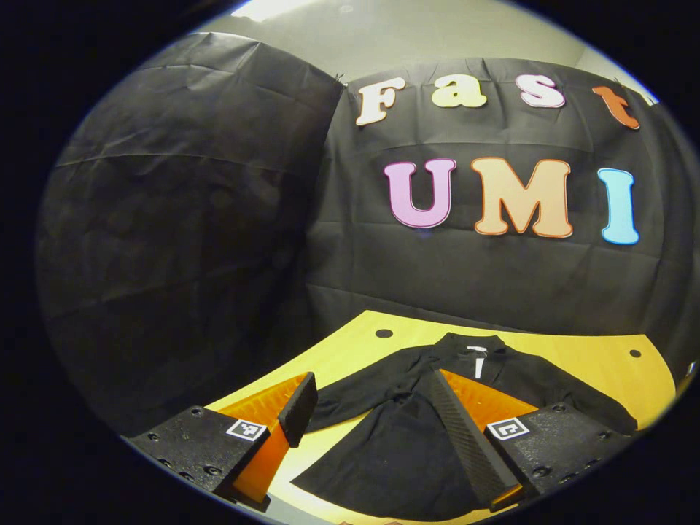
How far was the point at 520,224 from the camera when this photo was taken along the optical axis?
1.928ft

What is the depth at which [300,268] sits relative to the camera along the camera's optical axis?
1.052 metres

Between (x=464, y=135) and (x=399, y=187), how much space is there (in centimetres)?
35.5

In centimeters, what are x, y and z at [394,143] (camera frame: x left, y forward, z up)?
(-16.8, 82.9, 56.4)

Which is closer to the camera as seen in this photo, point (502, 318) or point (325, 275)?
point (502, 318)

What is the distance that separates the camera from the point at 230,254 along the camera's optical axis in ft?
2.246

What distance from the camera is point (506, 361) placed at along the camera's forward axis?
15.46 inches

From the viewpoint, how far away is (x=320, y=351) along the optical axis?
540mm

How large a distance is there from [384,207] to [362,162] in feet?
0.858

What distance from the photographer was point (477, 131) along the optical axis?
612 millimetres

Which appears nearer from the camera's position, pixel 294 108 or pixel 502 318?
pixel 502 318

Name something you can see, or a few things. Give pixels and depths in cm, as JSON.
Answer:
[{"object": "black garment", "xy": [421, 408], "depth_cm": 29.6}]

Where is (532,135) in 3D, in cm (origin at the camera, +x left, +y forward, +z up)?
(-60.7, 48.3, 51.2)

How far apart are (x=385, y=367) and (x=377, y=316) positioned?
28.4cm

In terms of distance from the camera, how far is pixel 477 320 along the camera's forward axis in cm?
72.6

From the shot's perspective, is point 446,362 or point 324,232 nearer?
point 446,362

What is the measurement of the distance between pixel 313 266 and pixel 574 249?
3.538 ft

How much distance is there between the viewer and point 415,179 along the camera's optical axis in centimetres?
80.5
